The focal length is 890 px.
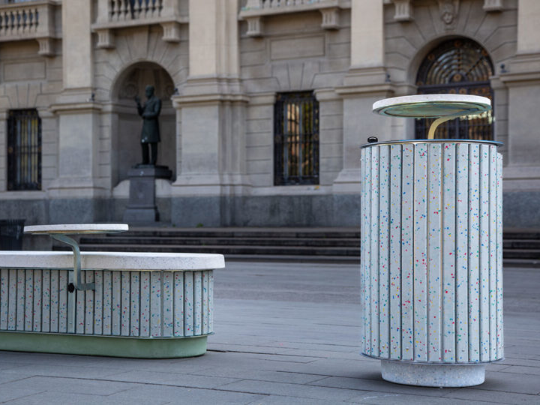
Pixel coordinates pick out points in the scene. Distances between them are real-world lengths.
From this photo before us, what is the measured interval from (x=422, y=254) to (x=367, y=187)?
26.8 inches

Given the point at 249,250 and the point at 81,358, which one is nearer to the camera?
the point at 81,358

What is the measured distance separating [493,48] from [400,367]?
61.2 feet

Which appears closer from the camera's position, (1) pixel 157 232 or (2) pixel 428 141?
(2) pixel 428 141

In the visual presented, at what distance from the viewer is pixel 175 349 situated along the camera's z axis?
7.35m

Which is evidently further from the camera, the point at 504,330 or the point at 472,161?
the point at 504,330

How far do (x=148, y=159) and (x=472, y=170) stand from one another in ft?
73.3

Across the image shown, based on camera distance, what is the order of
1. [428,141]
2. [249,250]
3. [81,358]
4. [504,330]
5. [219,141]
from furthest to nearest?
[219,141]
[249,250]
[504,330]
[81,358]
[428,141]

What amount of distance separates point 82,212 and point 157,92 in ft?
15.8

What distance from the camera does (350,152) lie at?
24566 mm

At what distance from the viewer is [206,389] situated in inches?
237

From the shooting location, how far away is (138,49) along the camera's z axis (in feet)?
91.4

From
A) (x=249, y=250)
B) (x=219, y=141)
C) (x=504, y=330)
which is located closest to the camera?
(x=504, y=330)

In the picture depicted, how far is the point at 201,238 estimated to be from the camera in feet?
72.9

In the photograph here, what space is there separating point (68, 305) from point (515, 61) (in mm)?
17616

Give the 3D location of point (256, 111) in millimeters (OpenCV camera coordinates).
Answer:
(-389, -2697, 26435)

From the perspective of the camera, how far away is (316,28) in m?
25.6

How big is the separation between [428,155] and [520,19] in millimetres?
17782

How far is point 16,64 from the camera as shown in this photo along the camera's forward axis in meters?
29.8

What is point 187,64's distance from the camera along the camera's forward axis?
27058 mm

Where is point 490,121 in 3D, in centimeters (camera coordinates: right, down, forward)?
(589, -218, 2396)

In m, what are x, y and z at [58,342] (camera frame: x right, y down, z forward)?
(-1.80, 1.19, 7.56)

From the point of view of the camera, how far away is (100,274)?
740 centimetres
